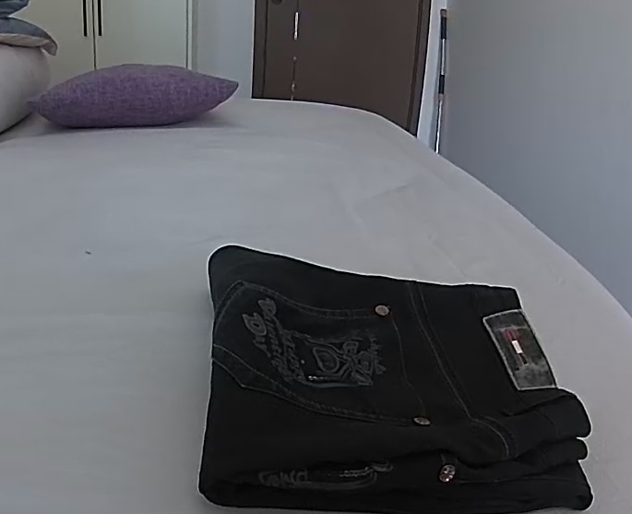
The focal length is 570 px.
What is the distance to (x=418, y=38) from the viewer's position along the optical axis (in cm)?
344.4

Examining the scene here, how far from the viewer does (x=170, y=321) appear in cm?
41.8

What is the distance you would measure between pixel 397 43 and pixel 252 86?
0.947 m

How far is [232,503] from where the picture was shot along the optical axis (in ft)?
0.821

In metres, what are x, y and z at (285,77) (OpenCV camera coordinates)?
(-0.125, -1.100, 3.394)

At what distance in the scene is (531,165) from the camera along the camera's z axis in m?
2.498

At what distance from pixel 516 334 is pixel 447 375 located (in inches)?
3.09

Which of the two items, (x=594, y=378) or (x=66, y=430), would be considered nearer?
(x=66, y=430)

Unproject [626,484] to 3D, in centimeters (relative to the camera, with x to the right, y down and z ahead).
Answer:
(22.3, 12.9, 33.2)

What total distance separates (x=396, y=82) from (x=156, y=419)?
137.74 inches

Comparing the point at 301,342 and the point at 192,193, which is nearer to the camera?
the point at 301,342

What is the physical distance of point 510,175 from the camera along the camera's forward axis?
2.714 m

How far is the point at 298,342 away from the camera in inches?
13.78

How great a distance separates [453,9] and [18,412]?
11.682ft

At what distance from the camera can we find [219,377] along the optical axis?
11.33 inches

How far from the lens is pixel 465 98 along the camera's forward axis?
10.487 ft

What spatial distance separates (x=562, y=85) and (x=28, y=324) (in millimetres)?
2356

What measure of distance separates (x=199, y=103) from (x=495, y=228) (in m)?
0.681

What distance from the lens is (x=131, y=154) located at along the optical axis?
86.7 cm

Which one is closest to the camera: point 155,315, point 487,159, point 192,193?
point 155,315

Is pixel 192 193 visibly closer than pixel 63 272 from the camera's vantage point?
No

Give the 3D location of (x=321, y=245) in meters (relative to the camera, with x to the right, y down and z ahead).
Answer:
(0.006, -0.012, 0.602)

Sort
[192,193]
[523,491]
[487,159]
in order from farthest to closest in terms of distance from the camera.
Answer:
1. [487,159]
2. [192,193]
3. [523,491]
